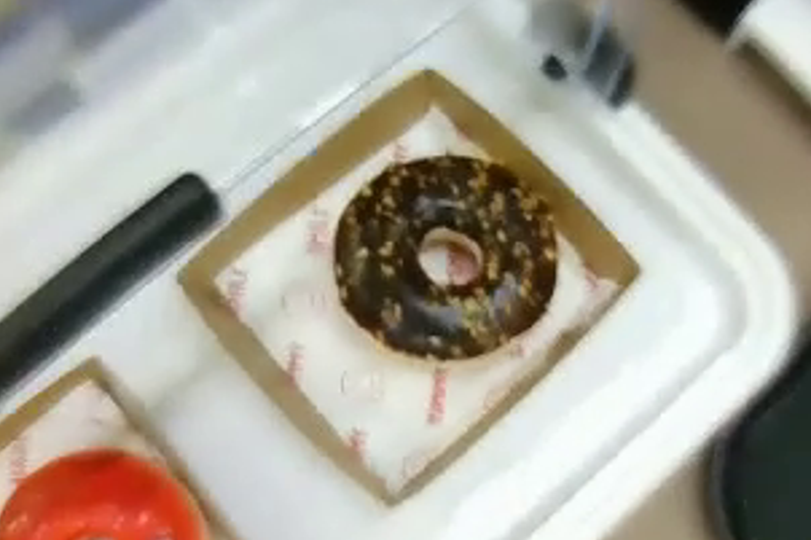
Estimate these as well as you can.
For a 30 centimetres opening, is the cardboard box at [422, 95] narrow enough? yes
